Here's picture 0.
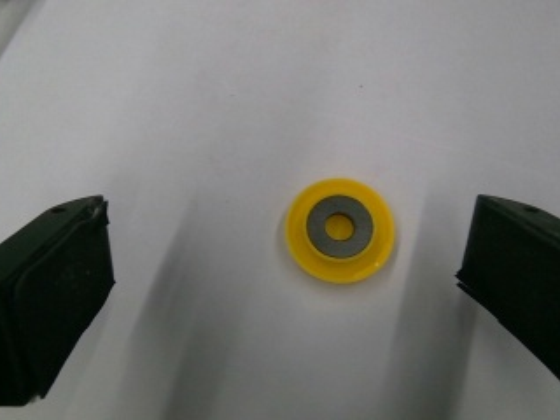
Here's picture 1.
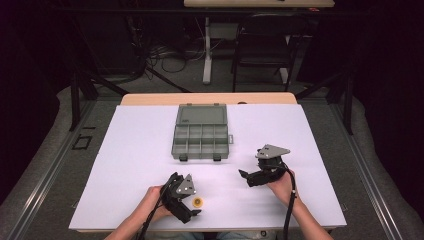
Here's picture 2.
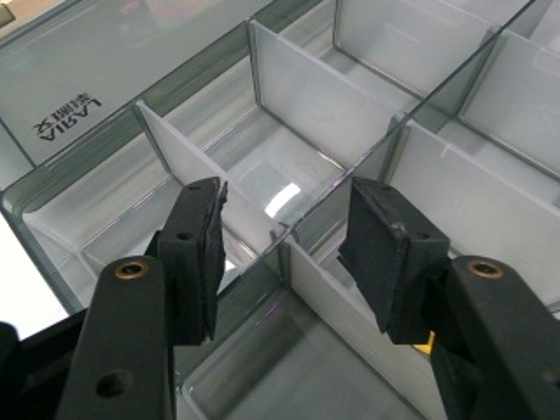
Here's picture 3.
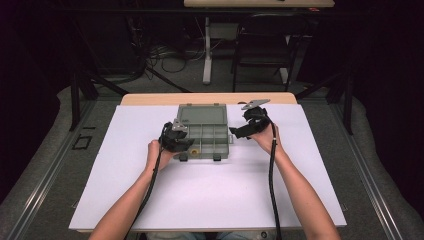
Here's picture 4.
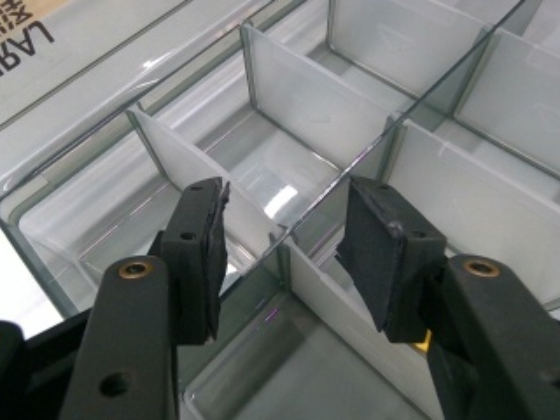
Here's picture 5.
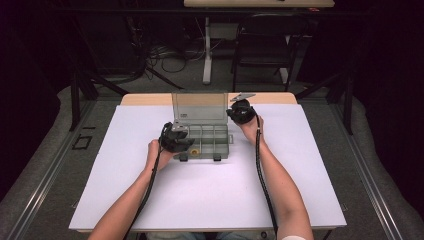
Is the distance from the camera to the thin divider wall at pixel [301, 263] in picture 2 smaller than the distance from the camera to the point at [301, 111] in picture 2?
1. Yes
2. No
1.
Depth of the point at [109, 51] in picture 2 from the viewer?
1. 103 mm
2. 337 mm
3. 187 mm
3.
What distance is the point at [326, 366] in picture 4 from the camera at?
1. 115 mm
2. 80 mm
1.
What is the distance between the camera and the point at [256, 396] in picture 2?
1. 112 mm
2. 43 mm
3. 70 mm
1.
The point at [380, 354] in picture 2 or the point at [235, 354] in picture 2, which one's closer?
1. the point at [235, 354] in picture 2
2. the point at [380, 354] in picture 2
2.
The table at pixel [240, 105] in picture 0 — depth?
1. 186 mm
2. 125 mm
2.
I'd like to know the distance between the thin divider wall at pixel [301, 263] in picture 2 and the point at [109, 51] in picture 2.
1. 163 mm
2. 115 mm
1.
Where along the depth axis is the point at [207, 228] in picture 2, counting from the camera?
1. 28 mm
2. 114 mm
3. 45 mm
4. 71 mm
4.
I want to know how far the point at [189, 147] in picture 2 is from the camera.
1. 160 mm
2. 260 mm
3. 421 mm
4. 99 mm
4.
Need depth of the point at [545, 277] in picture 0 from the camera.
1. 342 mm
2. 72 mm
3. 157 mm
2.
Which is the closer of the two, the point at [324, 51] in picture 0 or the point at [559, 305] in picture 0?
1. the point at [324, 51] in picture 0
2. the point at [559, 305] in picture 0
2.
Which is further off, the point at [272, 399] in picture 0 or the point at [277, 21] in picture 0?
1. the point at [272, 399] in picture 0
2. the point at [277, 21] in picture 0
2.
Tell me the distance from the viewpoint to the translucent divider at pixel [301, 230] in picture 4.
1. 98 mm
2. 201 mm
1.
